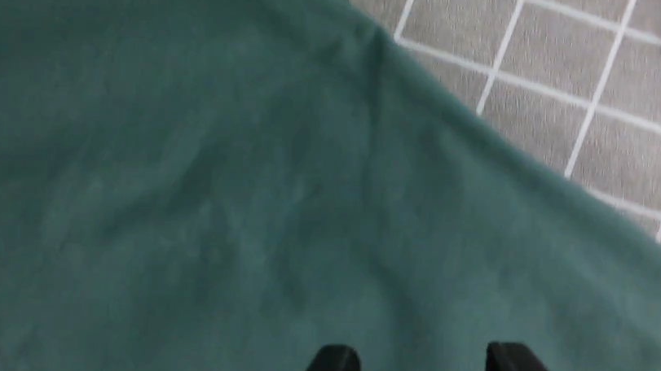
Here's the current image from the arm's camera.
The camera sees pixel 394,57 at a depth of 13 in.
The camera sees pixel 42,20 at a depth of 14 in.
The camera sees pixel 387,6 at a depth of 13 in.
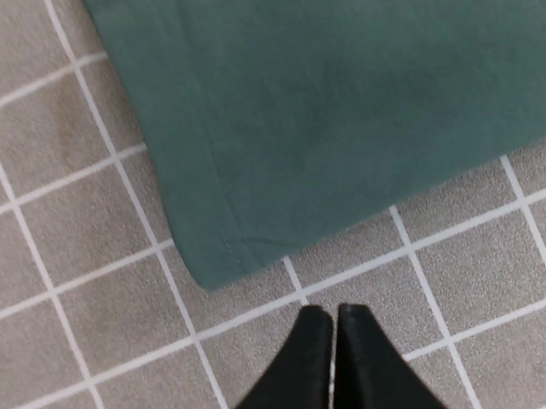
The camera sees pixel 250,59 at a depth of 9 in.
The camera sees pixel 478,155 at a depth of 9 in.
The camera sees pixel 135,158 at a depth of 9 in.
